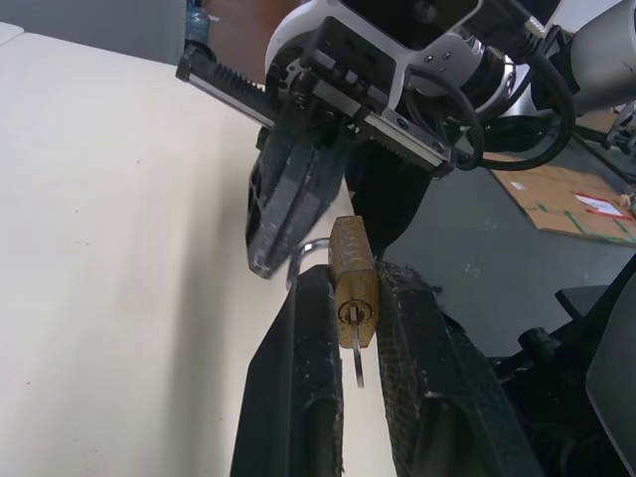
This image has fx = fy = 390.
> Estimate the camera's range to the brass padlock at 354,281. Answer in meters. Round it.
The camera is 0.09m from the brass padlock at 354,281.
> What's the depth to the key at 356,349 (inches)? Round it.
Depth: 4in.
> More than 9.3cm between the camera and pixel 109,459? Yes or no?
Yes
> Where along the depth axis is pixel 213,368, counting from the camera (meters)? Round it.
Looks like 0.22m.
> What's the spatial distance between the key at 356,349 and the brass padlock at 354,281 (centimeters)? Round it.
roughly 2cm
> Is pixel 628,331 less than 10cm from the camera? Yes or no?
No
